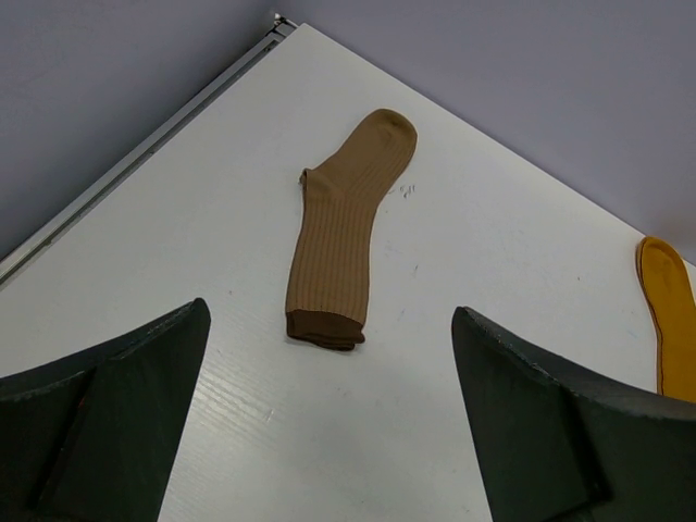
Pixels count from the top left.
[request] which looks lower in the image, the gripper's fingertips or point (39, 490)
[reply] point (39, 490)
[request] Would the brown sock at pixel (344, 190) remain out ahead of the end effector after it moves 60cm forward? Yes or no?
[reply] no
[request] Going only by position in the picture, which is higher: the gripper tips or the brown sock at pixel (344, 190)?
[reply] the brown sock at pixel (344, 190)
